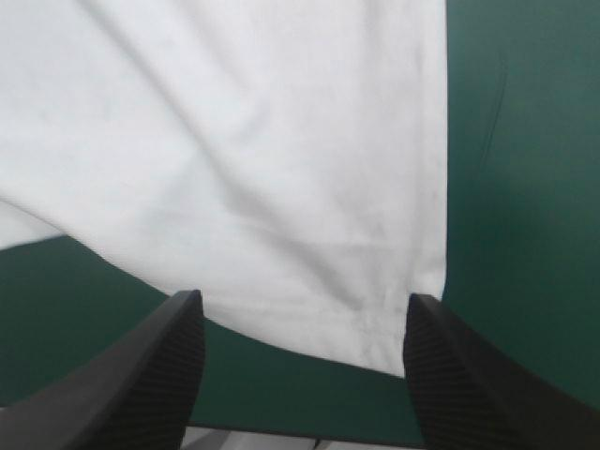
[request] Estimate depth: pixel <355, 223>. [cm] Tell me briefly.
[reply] The depth of pixel <355, 223> is 19.2 centimetres.
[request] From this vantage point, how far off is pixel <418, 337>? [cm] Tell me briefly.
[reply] From where the picture was taken, pixel <418, 337> is about 10.9 centimetres away.
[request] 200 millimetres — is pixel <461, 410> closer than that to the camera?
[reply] yes
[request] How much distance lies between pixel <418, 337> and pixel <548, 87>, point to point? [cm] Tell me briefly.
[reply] The straight-line distance between pixel <418, 337> and pixel <548, 87> is 10.7 centimetres.
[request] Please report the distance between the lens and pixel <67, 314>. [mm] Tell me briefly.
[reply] Pixel <67, 314> is at a depth of 245 millimetres.
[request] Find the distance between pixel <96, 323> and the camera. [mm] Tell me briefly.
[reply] Pixel <96, 323> is at a depth of 241 millimetres.
